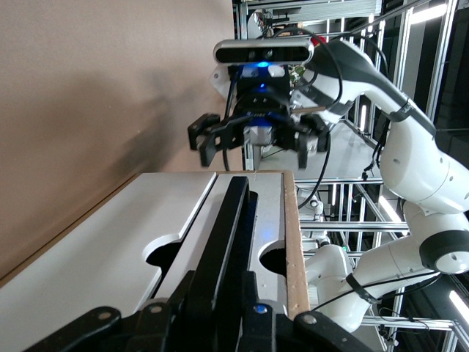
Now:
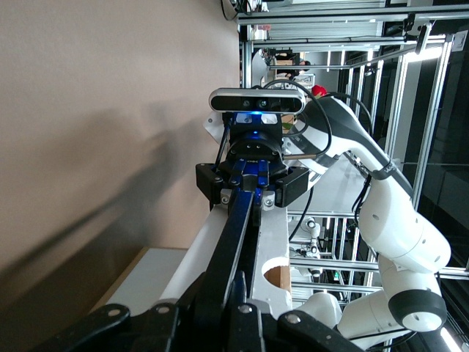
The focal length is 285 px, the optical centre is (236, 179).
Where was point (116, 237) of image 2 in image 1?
[102, 152]
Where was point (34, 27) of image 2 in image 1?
out of view
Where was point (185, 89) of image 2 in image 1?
[174, 22]
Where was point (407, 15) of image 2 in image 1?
out of view
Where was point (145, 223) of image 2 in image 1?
[136, 150]
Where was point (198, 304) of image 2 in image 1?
on the gripper
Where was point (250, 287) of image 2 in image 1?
moved
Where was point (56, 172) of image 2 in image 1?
[18, 48]
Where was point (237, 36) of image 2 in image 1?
out of view
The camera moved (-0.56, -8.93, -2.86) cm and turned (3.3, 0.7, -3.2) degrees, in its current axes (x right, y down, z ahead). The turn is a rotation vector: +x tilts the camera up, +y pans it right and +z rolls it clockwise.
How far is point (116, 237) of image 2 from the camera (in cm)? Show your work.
Match in image 1: (102, 152)
Lens distortion: small
Without the rotation = (102, 152) rotated by (-3.3, -0.7, 3.2) degrees = (100, 161)
Parallax in y = 161 - 237 = -76 px
Pixels from centre = 161 - 179 = -18 px
Depth = (focal length · move down - pixels from centre · move ahead) / parallax = (285 · (-8.93) - (-18) · (-2.86)) / (-76) = (-2545.05 - 51.48) / (-76) = -2596.53 / (-76) = 34.2 cm
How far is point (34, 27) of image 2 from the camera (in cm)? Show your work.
Match in image 1: out of view, so can't triangulate
Depth ≈ 21.8 cm
